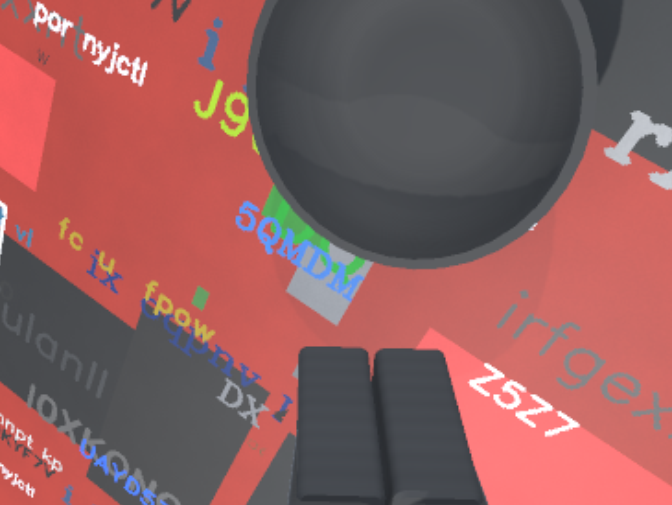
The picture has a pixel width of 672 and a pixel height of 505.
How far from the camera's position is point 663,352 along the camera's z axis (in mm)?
193

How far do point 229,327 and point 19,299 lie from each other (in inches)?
4.74

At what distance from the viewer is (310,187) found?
0.198 metres

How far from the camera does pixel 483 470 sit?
0.231m

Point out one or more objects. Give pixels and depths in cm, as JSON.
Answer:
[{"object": "bowl", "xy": [422, 94], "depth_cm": 19.0}]

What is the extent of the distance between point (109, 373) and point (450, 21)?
0.214 metres

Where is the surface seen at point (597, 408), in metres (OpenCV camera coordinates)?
(0.080, 0.048, 0.206)

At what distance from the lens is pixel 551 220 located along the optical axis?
0.192 meters

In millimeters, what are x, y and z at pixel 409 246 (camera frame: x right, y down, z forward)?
(21, -2, 190)

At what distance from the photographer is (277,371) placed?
0.832 feet

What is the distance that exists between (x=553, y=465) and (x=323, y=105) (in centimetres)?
13.9

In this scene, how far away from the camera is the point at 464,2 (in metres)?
0.177

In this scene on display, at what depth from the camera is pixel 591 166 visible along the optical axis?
0.183 m

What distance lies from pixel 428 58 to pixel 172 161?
0.103m

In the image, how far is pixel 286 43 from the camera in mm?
187
